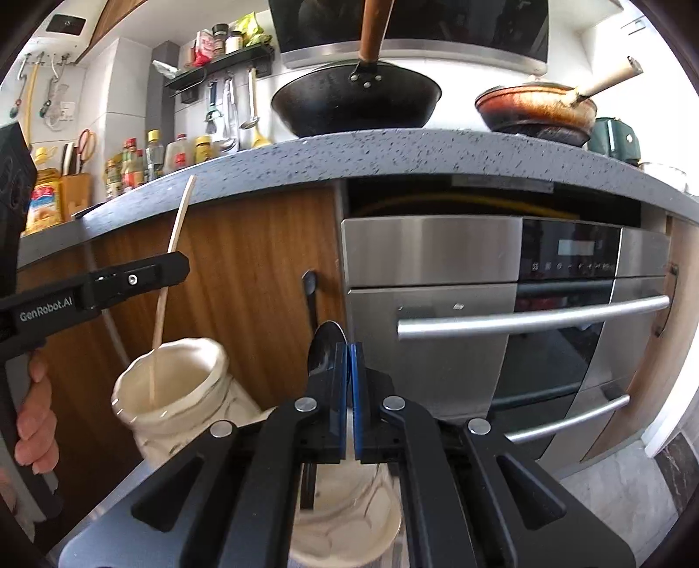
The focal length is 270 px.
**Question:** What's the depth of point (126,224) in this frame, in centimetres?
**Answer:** 27.0 cm.

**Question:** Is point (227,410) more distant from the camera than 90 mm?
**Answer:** Yes.

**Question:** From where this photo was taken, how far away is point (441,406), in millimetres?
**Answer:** 342 mm.

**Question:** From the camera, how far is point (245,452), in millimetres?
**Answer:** 62 mm.

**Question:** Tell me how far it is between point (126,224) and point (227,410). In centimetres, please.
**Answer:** 31.3 cm.

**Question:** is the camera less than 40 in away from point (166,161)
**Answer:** Yes.

